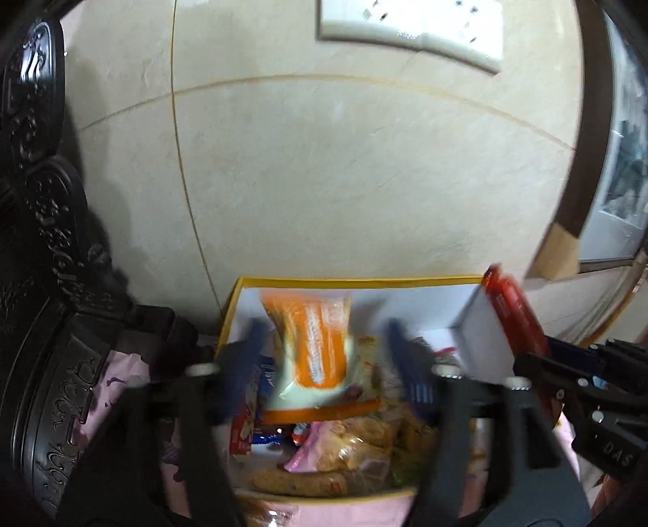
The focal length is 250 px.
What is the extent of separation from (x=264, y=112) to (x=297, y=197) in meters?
0.085

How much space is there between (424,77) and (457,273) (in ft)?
0.788

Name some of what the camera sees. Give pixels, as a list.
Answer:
- orange packet (320, 345)

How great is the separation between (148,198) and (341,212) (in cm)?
20.8

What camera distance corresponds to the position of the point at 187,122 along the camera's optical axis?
0.173m

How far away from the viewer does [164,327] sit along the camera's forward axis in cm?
22.2

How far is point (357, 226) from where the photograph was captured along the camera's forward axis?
9.82 inches

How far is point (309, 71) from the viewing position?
15.7cm

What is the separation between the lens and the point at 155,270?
273mm

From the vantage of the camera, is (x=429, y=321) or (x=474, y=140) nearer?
(x=474, y=140)

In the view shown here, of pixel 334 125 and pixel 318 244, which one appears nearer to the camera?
pixel 334 125

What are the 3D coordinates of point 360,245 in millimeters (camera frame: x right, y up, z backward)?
(39, 14, -264)

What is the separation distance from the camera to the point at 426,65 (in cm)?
15.1

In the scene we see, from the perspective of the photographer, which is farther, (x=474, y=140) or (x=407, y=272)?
(x=407, y=272)

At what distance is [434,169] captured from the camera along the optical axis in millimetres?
213

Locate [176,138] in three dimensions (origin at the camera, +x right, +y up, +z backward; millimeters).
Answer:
(-135, 111, -180)

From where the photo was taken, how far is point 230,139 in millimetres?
188

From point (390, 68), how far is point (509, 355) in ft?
1.077
